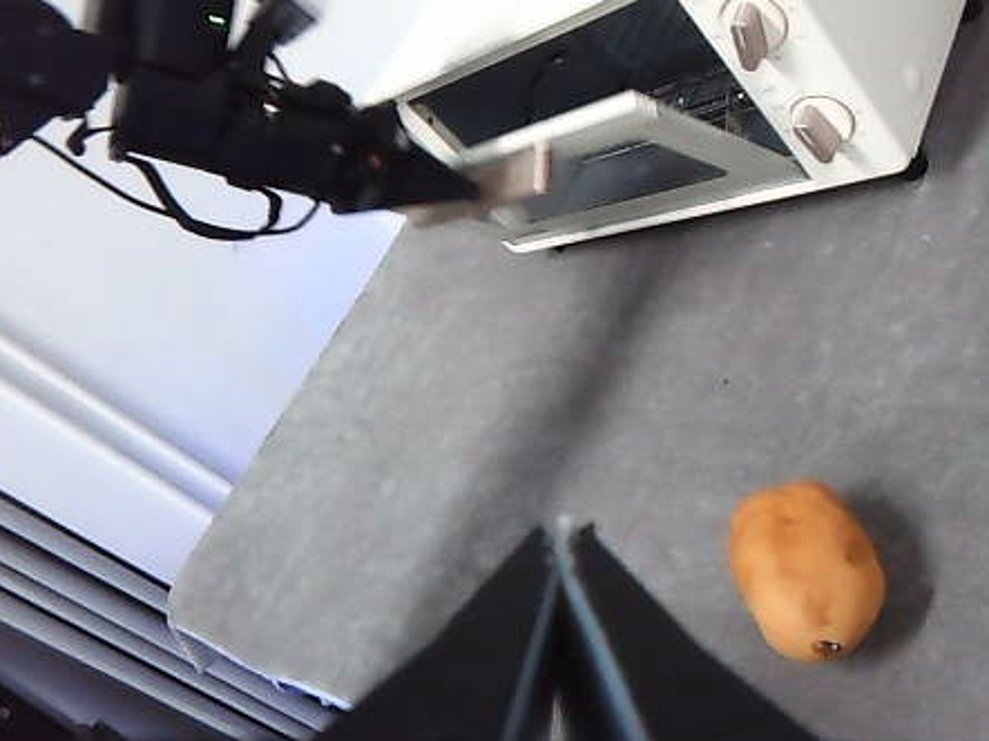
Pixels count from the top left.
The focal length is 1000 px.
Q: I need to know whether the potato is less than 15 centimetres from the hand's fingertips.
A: no
